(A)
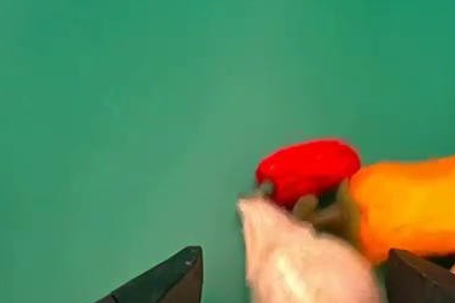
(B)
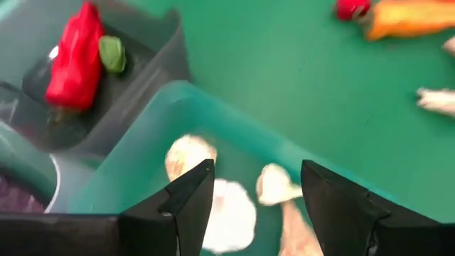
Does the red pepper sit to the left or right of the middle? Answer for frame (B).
left
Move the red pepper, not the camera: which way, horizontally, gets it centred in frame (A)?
left
